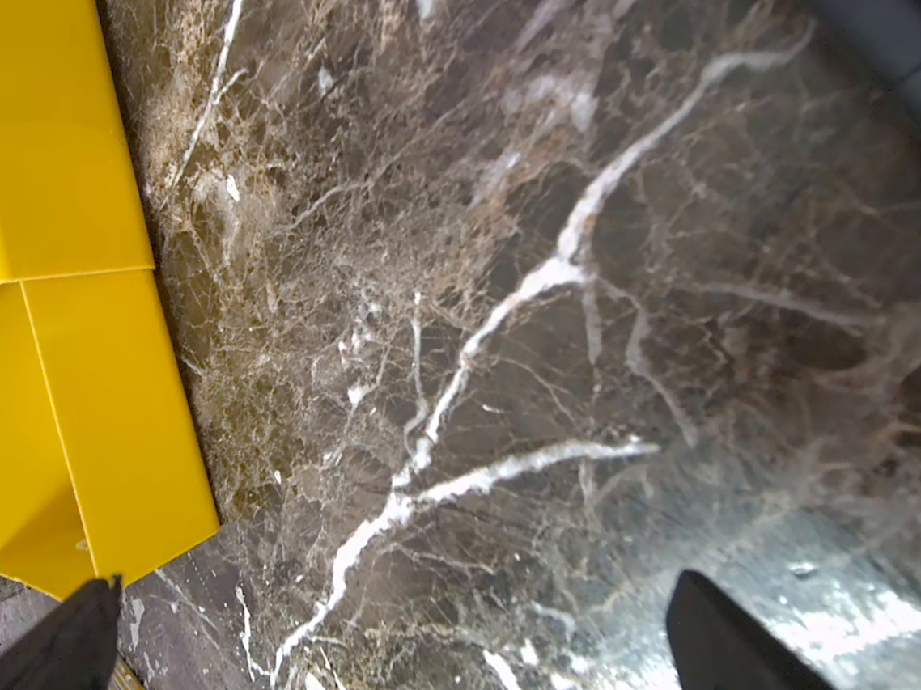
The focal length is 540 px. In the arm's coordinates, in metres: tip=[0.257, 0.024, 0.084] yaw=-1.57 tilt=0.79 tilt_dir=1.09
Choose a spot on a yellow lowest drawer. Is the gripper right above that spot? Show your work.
Yellow lowest drawer: at (88, 463)
Going straight down, the gripper lands at: (567, 470)
Error right in the image ≈ -0.189 m
Error up in the image ≈ -0.034 m
Image right, in the arm's axes = (cos(yaw), sin(yaw)) = (cos(-1.57), sin(-1.57)) = (0.001, -1.000)
Image up, in the arm's axes = (-sin(yaw), cos(yaw)) = (1.000, 0.001)
Move = error right · image right + error up · image up = -0.189 · (0.001, -1.000) + (-0.034) · (1.000, 0.001) = (-0.034, 0.189) m
New position = tip + move = (0.257, 0.024) + (-0.034, 0.189) = (0.223, 0.213) m
Distance to move = √((-0.034)² + 0.189²) = 0.192 m
Lined up (within 0.02 m)? 0.192 ≥ 0.02, so no
